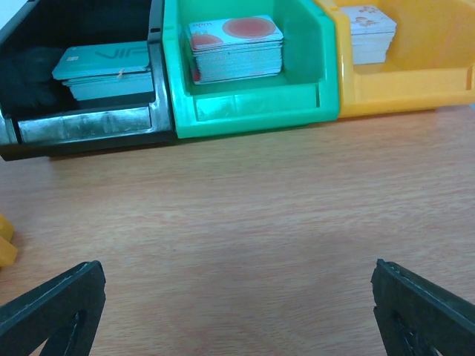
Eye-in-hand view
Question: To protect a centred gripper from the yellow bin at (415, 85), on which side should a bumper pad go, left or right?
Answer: right

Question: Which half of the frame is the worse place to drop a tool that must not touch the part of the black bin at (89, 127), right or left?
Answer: left

